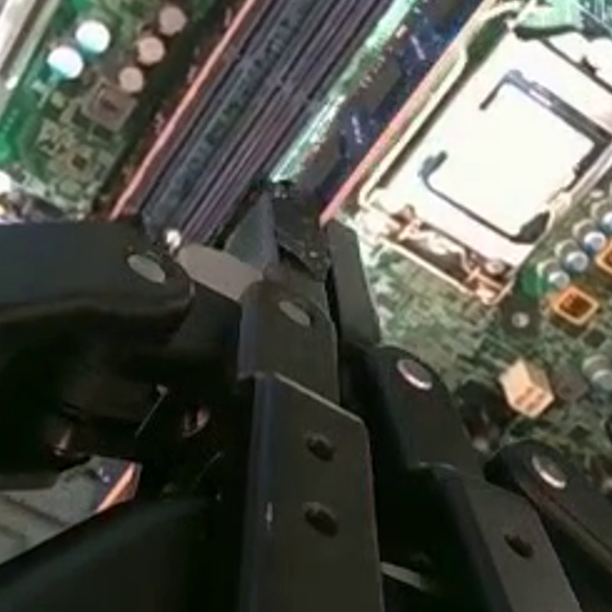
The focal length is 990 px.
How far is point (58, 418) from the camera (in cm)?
10.7
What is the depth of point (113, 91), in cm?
24.6
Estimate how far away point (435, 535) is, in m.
0.095
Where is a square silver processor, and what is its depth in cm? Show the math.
Location: (528, 128)
Edges: (416, 258), (584, 67)
Apparent size = √((584 - 416)² + (258 - 67)²) = 254 px
True size ≈ 6.6 cm
Depth = focal length · true size / apparent size = 990 · 6.6 / 254 = 25.7 cm
